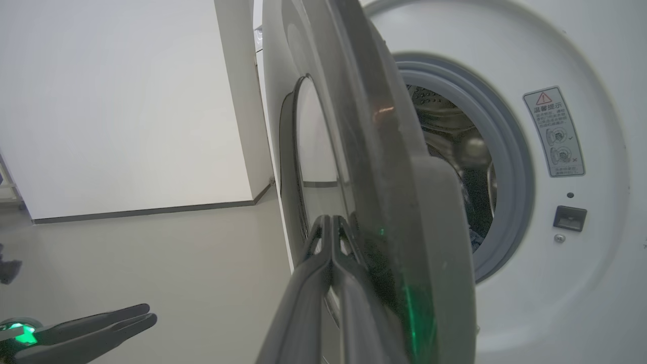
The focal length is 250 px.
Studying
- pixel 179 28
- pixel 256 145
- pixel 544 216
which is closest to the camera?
pixel 544 216

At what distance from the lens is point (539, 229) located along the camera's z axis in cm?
23.2

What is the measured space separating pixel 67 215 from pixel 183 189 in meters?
0.81

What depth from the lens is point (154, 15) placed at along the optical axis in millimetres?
1266

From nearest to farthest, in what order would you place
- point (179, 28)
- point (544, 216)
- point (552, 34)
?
point (552, 34), point (544, 216), point (179, 28)

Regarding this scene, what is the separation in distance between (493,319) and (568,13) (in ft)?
1.02

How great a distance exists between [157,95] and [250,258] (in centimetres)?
110.3

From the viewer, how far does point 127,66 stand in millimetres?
1324

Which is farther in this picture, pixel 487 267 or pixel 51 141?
pixel 51 141

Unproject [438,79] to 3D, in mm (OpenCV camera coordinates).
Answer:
(118, -106, 251)

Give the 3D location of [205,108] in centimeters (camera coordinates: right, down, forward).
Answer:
(-68.3, -42.8, 142.8)

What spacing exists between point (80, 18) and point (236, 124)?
97.9cm

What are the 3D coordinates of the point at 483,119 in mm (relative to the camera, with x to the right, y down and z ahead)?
(154, -61, 236)

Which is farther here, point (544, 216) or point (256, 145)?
point (256, 145)

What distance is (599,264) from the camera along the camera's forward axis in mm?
199

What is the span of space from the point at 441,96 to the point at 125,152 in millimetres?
1780

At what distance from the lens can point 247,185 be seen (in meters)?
1.59

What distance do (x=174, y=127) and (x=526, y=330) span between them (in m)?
1.68

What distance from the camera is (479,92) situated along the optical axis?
0.23 m

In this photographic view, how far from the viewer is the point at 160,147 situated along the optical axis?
1465 mm

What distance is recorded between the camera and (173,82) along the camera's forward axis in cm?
136.7

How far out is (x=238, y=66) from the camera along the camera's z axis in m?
1.48
